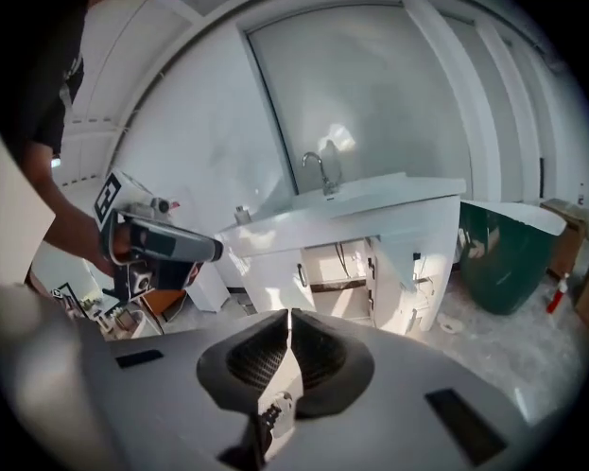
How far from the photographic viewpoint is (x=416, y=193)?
36.2 centimetres

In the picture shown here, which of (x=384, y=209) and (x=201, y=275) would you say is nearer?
(x=384, y=209)

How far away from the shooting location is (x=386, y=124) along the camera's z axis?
2.362 ft

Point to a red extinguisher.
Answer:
[557, 292]

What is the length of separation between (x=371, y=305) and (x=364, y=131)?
1036mm

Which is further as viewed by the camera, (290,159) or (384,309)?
(290,159)

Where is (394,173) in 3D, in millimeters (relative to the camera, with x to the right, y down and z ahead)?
(623, -386, 746)

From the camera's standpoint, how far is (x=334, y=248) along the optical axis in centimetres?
91.9

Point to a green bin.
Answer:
[505, 254]

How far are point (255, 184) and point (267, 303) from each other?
2.491 feet

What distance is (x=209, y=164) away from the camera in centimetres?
95.5

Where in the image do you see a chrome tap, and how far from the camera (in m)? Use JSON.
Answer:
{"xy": [326, 185], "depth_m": 0.795}

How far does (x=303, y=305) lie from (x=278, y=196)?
687 mm

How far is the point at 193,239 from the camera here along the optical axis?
0.421 ft

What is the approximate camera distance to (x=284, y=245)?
21.51 inches

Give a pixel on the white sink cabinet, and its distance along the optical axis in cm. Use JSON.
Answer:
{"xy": [372, 267], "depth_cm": 51.2}

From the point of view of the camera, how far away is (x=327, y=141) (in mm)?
860

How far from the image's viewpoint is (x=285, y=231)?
0.523m

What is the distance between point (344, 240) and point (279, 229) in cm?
23.8

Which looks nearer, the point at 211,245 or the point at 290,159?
the point at 211,245

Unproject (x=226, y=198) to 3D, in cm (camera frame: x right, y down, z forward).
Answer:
(-52.9, -29.2, 103.1)
